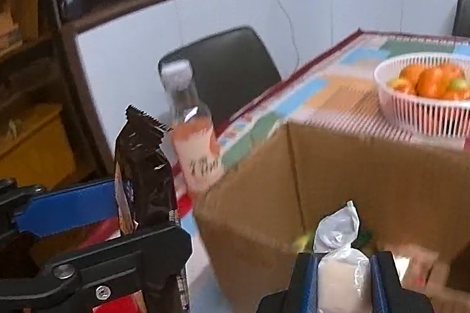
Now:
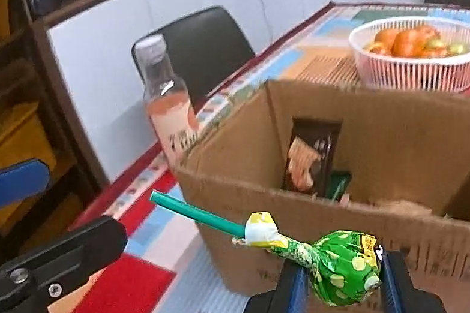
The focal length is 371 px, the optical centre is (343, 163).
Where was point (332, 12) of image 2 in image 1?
[360, 40]
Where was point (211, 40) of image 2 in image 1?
[238, 61]
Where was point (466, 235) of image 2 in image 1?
[465, 309]
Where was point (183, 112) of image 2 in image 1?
[205, 139]
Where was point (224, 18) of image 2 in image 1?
[252, 40]
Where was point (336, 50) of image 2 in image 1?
[361, 82]
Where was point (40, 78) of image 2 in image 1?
[65, 81]
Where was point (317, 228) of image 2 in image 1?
hidden
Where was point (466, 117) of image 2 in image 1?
out of view
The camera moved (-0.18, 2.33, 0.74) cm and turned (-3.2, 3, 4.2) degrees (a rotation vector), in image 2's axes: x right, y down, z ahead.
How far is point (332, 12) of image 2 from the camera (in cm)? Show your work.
Match in image 1: (360, 40)
Lens distortion: too large to triangulate
Estimated depth: about 112.0 cm
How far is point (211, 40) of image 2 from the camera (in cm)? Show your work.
Match in image 1: (238, 61)
Lens distortion: too large to triangulate
Estimated depth: about 96.5 cm
